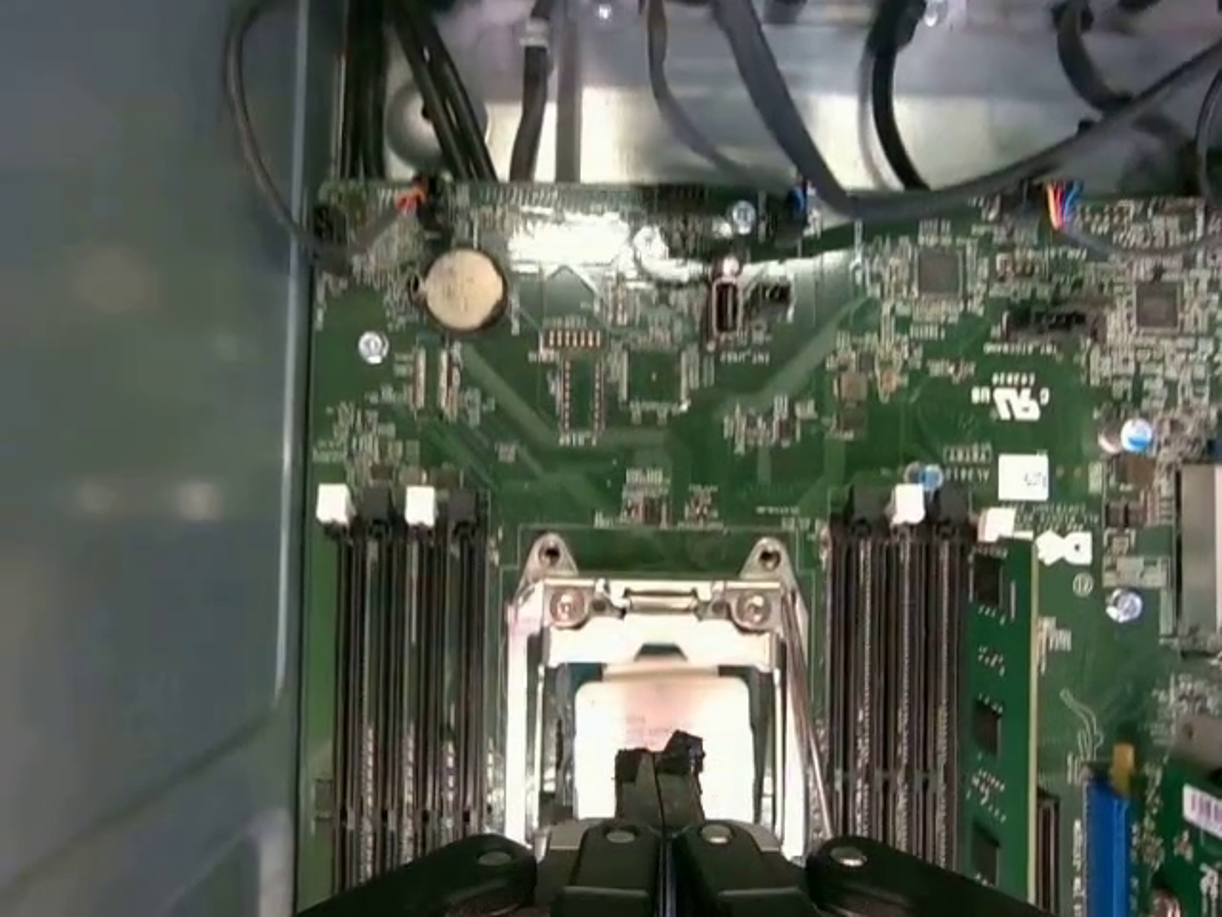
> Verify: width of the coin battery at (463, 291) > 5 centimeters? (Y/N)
N
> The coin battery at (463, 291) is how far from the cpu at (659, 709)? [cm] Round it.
Approx. 11 centimeters
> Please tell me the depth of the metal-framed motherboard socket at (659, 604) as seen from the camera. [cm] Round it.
Approx. 19 centimeters
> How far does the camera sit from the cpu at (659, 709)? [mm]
Approx. 185 millimeters
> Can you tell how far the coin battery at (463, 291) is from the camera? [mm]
Approx. 190 millimeters
